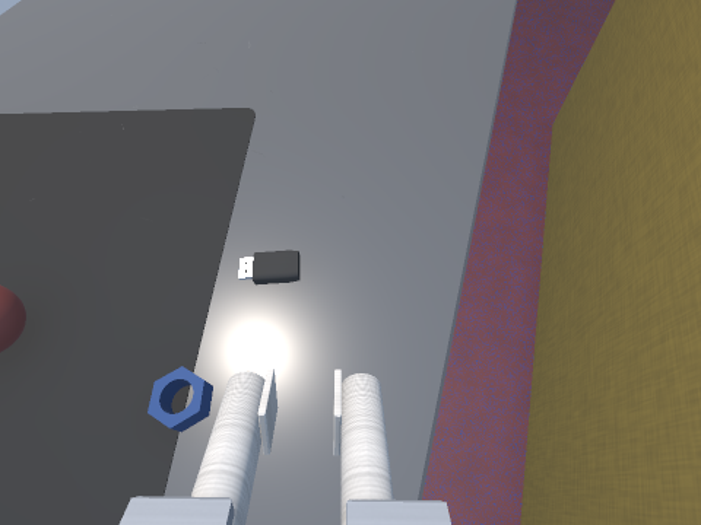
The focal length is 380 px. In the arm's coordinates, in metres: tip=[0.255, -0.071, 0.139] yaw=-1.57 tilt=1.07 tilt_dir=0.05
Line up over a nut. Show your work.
Nut: pixel (168, 393)
Where the gripper would land if lowered straight down: (324, 419)
Gap right in the picture ≈ -0.079 m
Gap up in the picture ≈ 0.011 m
Picture right, in the arm's axes = (cos(yaw), sin(yaw)) = (cos(-1.57), sin(-1.57)) = (0.001, -1.000)
Picture up, in the arm's axes = (-sin(yaw), cos(yaw)) = (1.000, 0.001)
Move = gap right × picture right + gap up × picture up = -0.079 × (0.001, -1.000) + 0.011 × (1.000, 0.001) = (0.011, 0.079) m
Target = tip + move = (0.255, -0.071) + (0.011, 0.079) = (0.266, 0.008) m
Length of the move = √(0.011² + 0.079²) = 0.080 m
Lined up before the move (within 0.02 m)? 0.080 ≥ 0.02, so no
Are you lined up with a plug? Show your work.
Plug: pixel (270, 267)
Where the gripper would land if lowered straight down: (324, 419)
Gap right in the picture ≈ -0.033 m
Gap up in the picture ≈ 0.083 m
Picture right, in the arm's axes = (cos(yaw), sin(yaw)) = (cos(-1.57), sin(-1.57)) = (0.001, -1.000)
Picture up, in the arm's axes = (-sin(yaw), cos(yaw)) = (1.000, 0.001)
Move = gap right × picture right + gap up × picture up = -0.033 × (0.001, -1.000) + 0.083 × (1.000, 0.001) = (0.083, 0.033) m
Target = tip + move = (0.255, -0.071) + (0.083, 0.033) = (0.338, -0.038) m
Length of the move = √(0.083² + 0.033²) = 0.089 m
Lined up (within 0.02 m)? 0.089 ≥ 0.02, so no
